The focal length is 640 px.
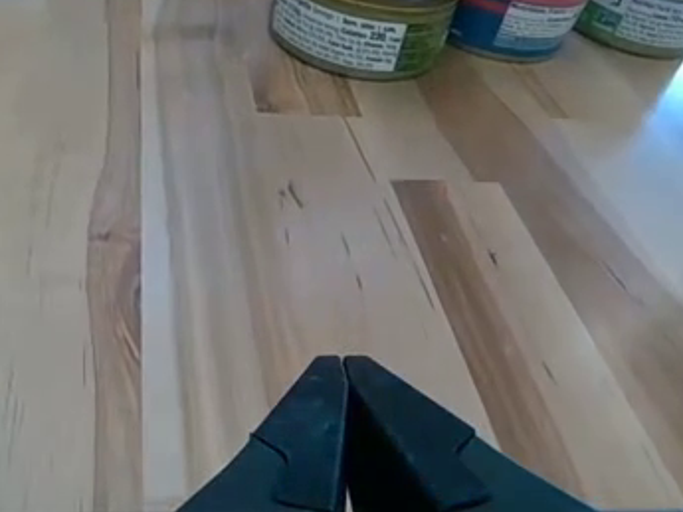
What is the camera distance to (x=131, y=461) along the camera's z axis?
0.138 m

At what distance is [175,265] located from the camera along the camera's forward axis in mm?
184

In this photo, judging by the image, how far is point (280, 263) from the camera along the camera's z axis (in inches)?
7.60

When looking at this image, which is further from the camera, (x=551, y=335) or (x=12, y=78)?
(x=12, y=78)

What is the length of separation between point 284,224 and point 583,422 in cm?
10.4

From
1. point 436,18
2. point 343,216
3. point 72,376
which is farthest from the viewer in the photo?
point 436,18

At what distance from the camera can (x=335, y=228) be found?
21.1cm

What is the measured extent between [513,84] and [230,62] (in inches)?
5.27

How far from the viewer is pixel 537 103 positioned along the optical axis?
11.95 inches

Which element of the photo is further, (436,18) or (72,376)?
(436,18)

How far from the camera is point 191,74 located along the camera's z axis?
10.34 inches

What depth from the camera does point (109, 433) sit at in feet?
0.465

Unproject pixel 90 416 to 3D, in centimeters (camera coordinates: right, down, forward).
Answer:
(-5.8, 3.7, 14.4)

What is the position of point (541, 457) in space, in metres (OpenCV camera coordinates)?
(0.050, 0.050, 0.163)

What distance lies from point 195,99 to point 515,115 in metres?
0.139

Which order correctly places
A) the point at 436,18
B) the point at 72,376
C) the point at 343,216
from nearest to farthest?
1. the point at 72,376
2. the point at 343,216
3. the point at 436,18

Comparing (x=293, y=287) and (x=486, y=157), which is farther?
(x=486, y=157)

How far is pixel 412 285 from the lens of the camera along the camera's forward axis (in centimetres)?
19.9

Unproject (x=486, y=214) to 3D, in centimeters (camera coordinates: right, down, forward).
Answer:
(5.1, -1.5, 23.3)

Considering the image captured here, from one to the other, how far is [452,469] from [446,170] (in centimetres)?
19.1

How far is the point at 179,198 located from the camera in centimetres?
20.5

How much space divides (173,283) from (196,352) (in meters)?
0.025
